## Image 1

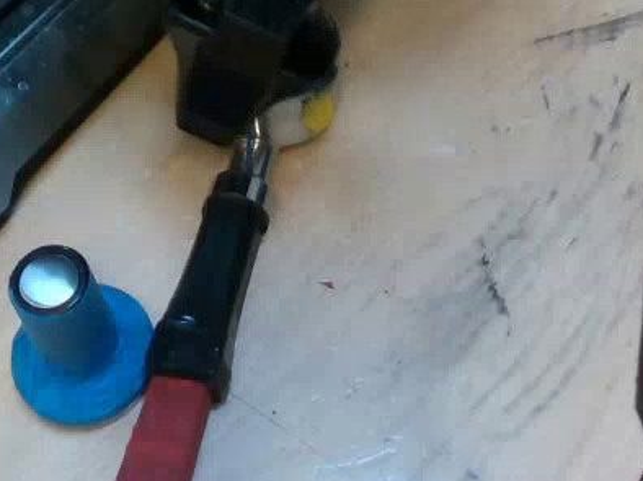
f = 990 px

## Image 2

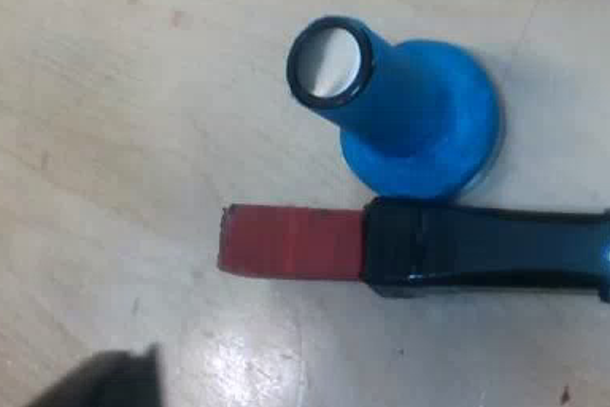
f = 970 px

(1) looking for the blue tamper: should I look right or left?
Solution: Right
